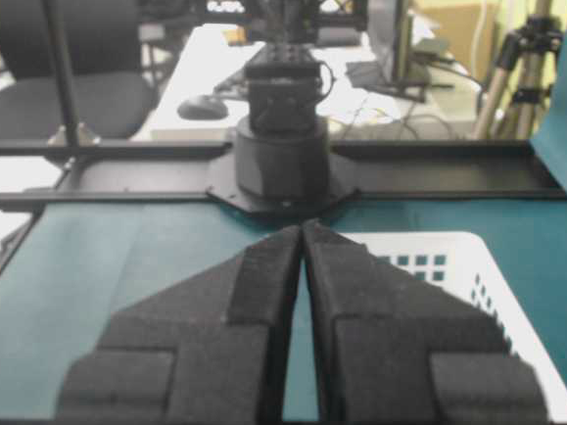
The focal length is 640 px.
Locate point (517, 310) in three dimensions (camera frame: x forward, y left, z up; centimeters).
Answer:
(43.3, -15.9, -6.7)

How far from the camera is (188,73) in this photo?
1.331 metres

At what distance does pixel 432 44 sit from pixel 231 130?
61.8cm

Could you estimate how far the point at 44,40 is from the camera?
182.6cm

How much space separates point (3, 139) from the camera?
1.499 m

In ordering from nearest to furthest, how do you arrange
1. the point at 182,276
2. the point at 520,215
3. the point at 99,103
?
the point at 182,276 → the point at 520,215 → the point at 99,103

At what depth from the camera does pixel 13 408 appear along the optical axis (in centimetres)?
49.7

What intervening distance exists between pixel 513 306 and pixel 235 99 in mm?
859

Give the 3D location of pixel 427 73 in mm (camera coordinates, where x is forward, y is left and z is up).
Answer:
(1327, -298, 287)

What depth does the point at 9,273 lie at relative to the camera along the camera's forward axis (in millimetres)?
659

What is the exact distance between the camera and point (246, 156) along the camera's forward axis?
767 mm

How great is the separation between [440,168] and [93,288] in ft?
1.659

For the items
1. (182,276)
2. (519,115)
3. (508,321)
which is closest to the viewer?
(508,321)

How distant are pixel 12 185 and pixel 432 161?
1.903 ft

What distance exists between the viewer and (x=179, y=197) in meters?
0.796

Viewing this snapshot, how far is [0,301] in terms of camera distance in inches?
24.37

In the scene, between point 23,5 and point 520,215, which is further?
point 23,5

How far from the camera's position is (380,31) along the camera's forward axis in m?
1.327

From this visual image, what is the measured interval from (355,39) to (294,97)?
87.3 cm

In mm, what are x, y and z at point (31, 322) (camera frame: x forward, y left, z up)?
(591, 235, -103)

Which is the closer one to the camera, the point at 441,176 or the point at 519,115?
the point at 441,176

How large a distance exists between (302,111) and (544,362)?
45.3 centimetres

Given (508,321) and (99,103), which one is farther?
(99,103)
